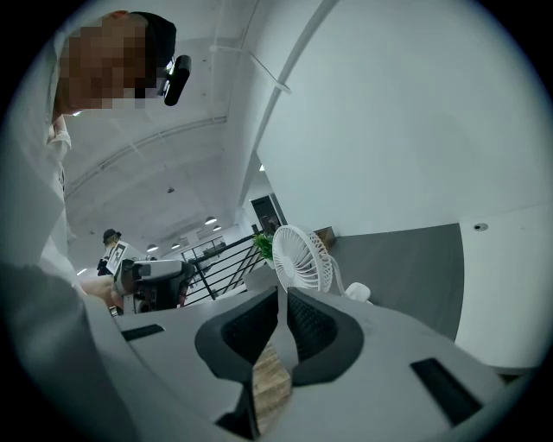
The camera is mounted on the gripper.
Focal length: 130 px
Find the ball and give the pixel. I don't see a ball.
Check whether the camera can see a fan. yes
